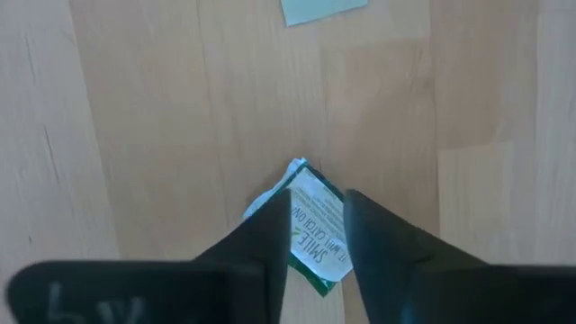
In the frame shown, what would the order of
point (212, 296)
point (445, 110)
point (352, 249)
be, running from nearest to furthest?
1. point (212, 296)
2. point (352, 249)
3. point (445, 110)

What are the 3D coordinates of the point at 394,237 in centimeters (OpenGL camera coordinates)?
(2.6, -1.8, -6.9)

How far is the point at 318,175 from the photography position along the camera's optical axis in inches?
4.78

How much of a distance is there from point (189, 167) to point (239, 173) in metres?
0.020

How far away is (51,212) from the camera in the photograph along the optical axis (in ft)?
0.379

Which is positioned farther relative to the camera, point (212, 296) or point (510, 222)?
point (510, 222)

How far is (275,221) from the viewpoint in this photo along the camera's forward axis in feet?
0.252

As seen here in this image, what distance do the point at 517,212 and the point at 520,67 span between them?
6.7cm

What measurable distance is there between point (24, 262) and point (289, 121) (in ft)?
0.398

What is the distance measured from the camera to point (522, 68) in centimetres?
12.8

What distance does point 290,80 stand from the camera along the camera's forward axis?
119 millimetres

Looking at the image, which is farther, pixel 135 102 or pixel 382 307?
pixel 135 102

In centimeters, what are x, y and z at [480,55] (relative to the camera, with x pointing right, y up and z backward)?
(8.3, 4.6, -12.5)

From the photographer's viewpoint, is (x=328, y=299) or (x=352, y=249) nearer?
(x=352, y=249)

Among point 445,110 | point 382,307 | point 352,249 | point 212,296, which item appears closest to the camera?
point 212,296

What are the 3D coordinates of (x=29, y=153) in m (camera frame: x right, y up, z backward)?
(-0.100, 0.003, -0.112)

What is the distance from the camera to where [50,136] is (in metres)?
0.112

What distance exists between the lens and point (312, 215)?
4.82 inches

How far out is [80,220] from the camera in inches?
4.61

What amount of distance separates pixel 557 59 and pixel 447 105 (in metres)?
0.054

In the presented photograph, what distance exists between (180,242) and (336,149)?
0.076 meters

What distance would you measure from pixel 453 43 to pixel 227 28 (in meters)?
0.095

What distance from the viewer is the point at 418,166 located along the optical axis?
129 millimetres
